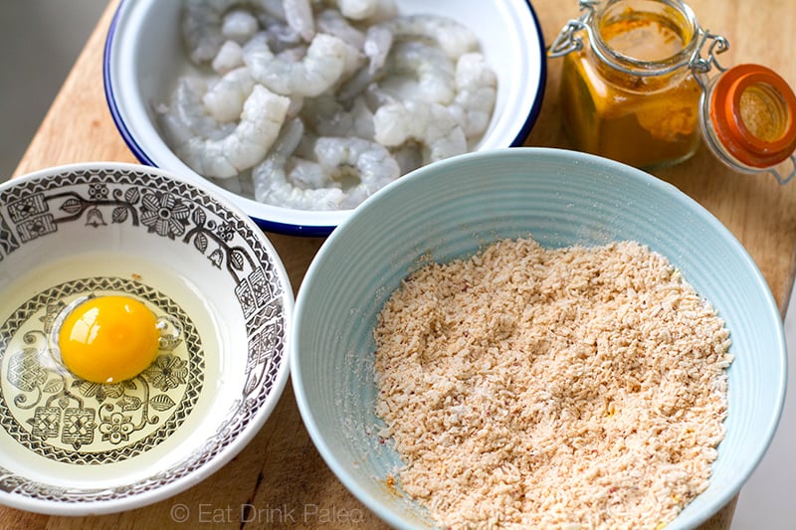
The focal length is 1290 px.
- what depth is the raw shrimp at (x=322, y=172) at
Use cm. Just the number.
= 52.9
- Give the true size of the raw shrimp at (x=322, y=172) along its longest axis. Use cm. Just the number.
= 6.0
